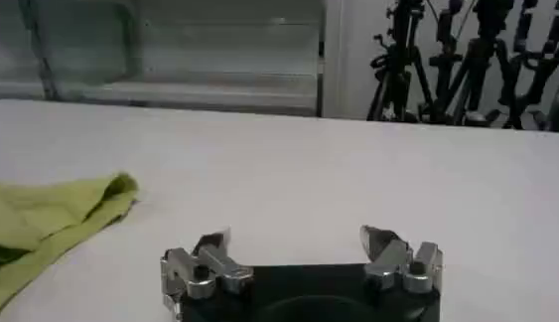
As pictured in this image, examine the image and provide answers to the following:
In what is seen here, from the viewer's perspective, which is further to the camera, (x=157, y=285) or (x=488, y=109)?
(x=488, y=109)

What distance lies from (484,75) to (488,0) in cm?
22.3

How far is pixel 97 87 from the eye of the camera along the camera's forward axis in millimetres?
1293

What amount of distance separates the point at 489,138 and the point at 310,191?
1.132 ft

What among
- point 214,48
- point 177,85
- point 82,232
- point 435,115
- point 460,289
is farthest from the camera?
point 214,48

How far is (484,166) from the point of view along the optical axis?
16.38 inches

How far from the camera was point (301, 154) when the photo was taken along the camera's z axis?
46.3cm

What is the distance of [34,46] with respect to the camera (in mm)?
1130

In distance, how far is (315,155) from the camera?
46.2 cm

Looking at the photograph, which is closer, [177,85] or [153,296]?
[153,296]

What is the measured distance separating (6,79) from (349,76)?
145.6 centimetres

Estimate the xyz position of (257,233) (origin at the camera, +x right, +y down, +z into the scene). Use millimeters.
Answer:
(-19, 64, 294)

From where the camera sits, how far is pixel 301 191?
36.4 cm

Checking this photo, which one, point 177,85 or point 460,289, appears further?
point 177,85

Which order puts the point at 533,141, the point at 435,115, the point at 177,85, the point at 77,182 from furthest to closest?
the point at 177,85 → the point at 435,115 → the point at 533,141 → the point at 77,182

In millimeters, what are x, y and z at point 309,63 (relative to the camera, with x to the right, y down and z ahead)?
(125, -407, 1375)

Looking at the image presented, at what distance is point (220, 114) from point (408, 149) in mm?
371

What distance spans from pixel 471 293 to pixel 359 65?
1.32 m

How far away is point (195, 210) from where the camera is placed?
13.09 inches

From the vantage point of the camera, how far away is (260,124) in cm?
60.0

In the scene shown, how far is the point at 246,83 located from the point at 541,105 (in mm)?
1092

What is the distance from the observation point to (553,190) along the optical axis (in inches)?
13.92

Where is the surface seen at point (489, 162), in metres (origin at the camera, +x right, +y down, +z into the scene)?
(0.282, 0.002, 0.429)
